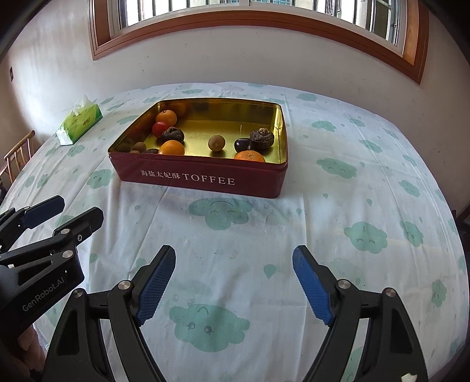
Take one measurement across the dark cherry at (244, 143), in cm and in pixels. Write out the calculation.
Real span ≈ 2.7 cm
Opposite edges: (234, 146), (252, 142)
Span in pixels = √((252 - 234)² + (146 - 142)²) = 18 px
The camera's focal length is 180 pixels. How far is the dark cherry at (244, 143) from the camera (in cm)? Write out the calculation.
Depth = focal length · real span / span in pixels = 180 · 2.7 / 18 = 27.0 cm
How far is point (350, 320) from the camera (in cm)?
4.6
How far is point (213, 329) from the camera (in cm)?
12.3
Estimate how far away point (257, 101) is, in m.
0.281
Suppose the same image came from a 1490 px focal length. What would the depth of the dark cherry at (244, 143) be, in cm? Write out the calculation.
Depth = focal length · real span / span in pixels = 1490 · 2.7 / 18 = 223.5 cm
